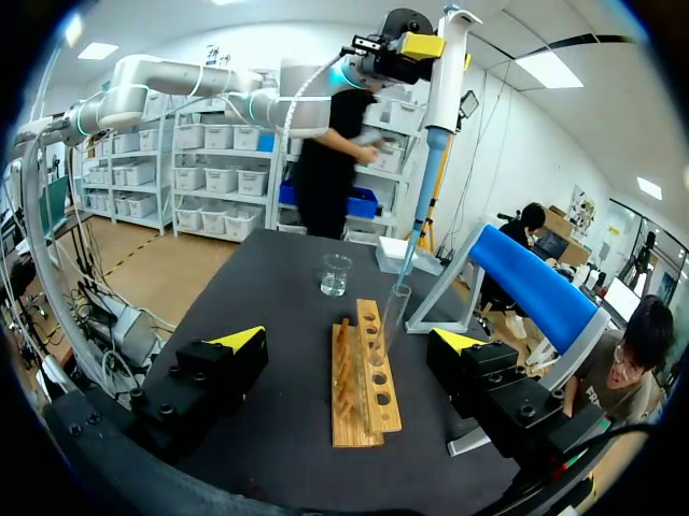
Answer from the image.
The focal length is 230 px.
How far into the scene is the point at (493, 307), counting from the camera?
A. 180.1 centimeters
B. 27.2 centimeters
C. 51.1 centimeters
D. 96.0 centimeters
A
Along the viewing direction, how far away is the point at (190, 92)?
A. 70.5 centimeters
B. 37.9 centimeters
B
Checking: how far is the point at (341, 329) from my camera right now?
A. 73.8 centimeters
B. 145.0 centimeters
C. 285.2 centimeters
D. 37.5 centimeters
D
